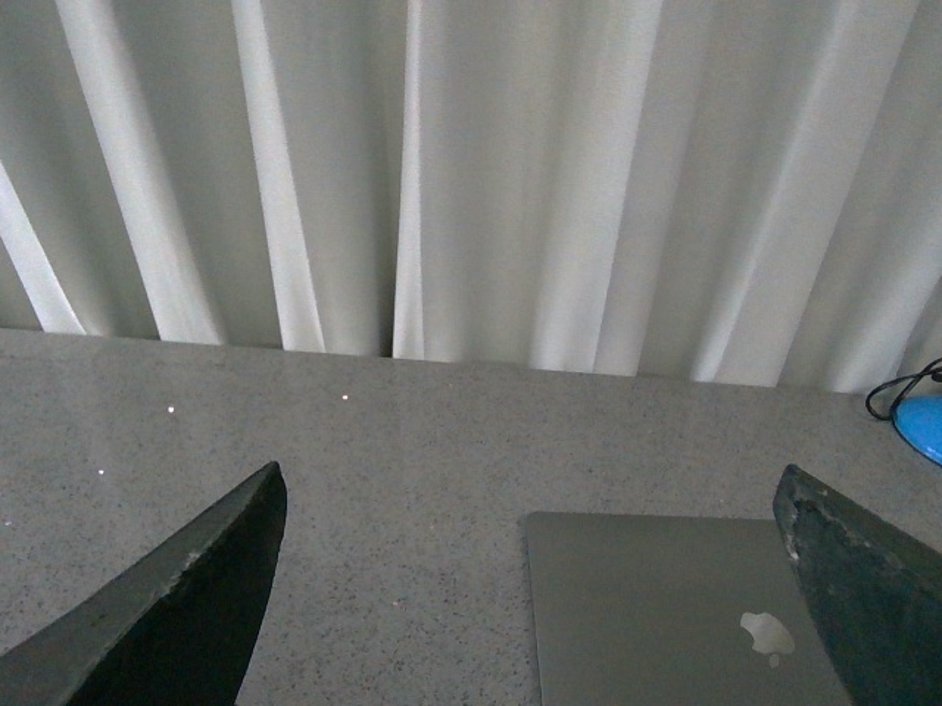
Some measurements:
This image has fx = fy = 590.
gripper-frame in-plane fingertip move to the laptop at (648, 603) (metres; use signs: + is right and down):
(0.11, 0.28)
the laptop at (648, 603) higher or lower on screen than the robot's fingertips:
lower
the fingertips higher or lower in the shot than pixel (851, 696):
higher
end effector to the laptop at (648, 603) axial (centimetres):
19
